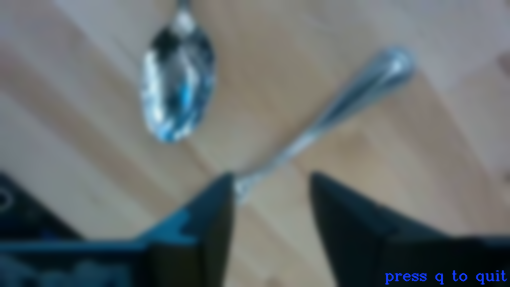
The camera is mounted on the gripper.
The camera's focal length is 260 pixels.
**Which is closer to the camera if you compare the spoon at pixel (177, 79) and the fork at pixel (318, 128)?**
The spoon.

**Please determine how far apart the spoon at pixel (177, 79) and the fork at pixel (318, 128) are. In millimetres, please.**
About 89 mm.

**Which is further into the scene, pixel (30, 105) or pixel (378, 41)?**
Pixel (30, 105).

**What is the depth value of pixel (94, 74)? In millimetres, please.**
About 163 mm.

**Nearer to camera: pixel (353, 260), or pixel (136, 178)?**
Pixel (353, 260).

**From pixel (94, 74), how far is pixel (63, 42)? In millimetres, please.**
About 24 mm.

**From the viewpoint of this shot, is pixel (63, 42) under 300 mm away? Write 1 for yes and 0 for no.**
1

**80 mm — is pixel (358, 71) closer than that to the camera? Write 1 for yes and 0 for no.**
0

